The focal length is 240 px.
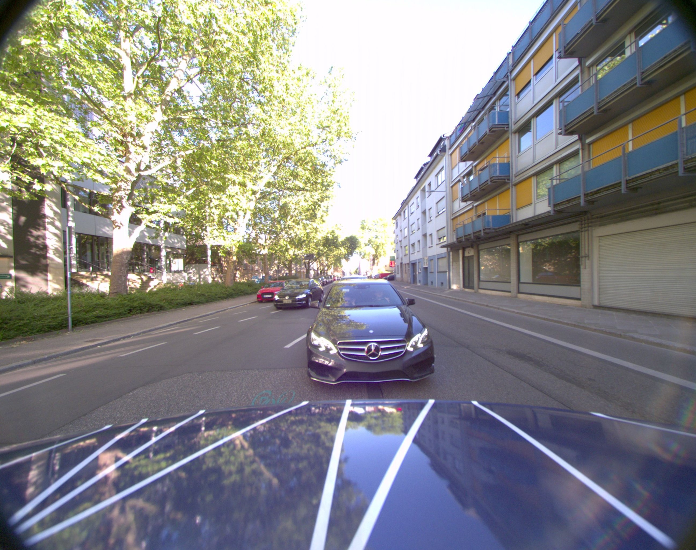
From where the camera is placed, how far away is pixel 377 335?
334 centimetres

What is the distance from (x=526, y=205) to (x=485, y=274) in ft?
18.8

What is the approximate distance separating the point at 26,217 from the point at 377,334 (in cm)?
1984

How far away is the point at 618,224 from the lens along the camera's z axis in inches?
311

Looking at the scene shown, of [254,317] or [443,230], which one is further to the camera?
[443,230]

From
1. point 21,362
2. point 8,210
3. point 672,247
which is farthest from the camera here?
point 8,210

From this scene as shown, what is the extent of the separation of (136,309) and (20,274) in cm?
851

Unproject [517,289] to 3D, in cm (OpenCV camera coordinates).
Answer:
(884, 61, 1286)

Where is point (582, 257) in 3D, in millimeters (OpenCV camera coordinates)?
(8631, -750, 9059)

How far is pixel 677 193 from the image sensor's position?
6.45 m

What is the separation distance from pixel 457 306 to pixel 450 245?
7838mm

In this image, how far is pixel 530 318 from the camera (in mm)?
8671

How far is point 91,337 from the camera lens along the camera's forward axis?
743 cm

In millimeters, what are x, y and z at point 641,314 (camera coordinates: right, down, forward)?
(8873, 1114, 7412)

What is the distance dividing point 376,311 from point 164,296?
1301cm

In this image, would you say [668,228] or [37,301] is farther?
[37,301]

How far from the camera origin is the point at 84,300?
8.88 meters

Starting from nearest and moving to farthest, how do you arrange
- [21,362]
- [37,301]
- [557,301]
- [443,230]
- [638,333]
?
1. [21,362]
2. [638,333]
3. [37,301]
4. [557,301]
5. [443,230]

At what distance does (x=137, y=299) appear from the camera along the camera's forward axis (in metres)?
10.3

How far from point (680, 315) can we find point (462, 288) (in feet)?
41.3

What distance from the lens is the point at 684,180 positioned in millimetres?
5276

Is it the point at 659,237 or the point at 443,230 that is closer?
the point at 659,237

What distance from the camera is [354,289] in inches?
204
